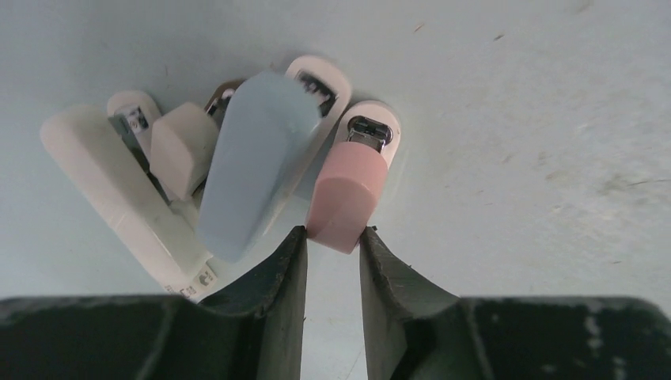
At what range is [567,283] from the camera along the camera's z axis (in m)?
0.161

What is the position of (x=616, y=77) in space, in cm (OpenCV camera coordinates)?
(9.9, -4.0, 12.0)

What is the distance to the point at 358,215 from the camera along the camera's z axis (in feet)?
0.413

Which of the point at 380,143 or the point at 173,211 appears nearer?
the point at 380,143

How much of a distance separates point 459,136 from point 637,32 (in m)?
0.065

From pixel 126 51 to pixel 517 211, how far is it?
208 millimetres

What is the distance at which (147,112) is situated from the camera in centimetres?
17.8

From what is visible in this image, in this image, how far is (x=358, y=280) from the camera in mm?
199

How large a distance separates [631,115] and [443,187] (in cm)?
7.2

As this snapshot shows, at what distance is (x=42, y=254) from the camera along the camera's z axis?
29.1 centimetres

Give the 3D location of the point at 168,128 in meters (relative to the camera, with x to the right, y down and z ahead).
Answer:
(-0.062, -0.023, 0.124)

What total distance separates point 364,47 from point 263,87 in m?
0.055

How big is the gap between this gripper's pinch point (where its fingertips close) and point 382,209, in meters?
0.035

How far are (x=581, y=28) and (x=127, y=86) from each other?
210mm

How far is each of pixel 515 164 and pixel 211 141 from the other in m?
0.125

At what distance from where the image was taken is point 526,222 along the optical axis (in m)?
0.153

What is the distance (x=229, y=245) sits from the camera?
0.528 ft

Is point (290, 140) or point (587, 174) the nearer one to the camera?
point (290, 140)

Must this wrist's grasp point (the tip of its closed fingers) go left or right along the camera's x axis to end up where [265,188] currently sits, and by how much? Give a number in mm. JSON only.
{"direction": "left", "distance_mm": 25}

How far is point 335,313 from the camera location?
21.7cm

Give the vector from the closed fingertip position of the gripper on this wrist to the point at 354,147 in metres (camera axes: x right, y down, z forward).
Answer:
(0.008, -0.034, -0.024)

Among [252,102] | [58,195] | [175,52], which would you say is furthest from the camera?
[58,195]

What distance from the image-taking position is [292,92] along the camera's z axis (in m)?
0.109

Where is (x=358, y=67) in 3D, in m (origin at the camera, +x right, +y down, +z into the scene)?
(0.009, -0.052, 0.144)

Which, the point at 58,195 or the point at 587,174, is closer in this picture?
the point at 587,174

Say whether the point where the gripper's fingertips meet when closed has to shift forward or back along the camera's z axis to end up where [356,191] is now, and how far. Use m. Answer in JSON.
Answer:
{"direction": "back", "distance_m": 0.032}

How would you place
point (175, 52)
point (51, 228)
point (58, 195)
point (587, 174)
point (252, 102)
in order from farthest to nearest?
point (51, 228) → point (58, 195) → point (175, 52) → point (587, 174) → point (252, 102)
